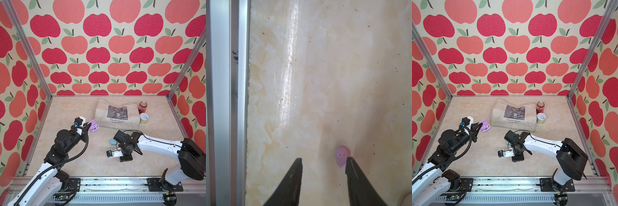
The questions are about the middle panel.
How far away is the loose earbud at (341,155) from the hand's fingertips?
Around 0.041 metres to the loose earbud at (341,155).
